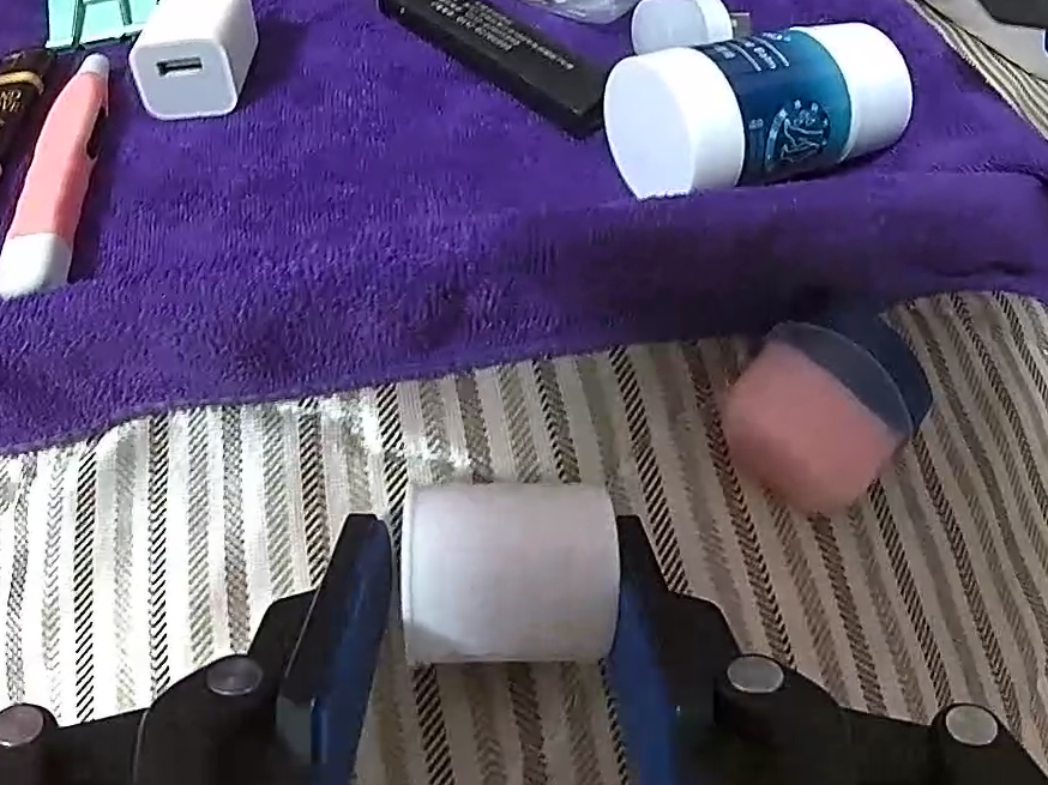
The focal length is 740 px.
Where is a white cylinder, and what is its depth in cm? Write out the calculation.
Location: (512, 574)
Edges: (401, 577), (619, 569)
Apparent span = √((619 - 401)² + (577 - 569)²) = 218 px
Real span ≈ 3.1 cm
Distance = focal length · real span / apparent span = 740 · 3.1 / 218 = 10.5 cm
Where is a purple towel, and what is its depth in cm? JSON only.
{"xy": [319, 185], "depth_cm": 16.7}
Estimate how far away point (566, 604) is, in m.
0.10
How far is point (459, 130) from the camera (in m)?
0.18
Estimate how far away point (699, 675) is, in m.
0.08
